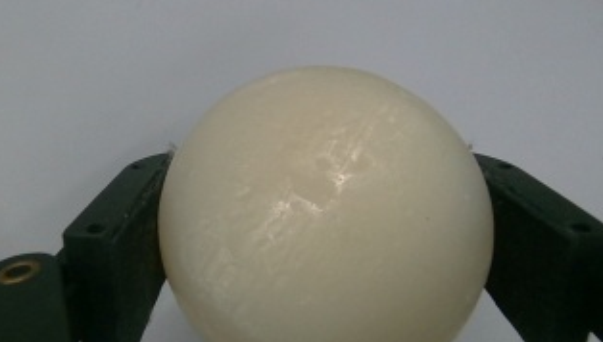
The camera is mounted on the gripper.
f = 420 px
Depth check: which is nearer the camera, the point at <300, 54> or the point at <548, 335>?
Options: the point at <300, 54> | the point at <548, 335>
the point at <548, 335>
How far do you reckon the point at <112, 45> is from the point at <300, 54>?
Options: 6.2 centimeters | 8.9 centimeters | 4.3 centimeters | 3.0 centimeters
8.9 centimeters
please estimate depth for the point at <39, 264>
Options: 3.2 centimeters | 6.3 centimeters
6.3 centimeters
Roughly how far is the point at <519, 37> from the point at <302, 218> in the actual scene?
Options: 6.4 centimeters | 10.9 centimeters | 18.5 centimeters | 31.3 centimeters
18.5 centimeters
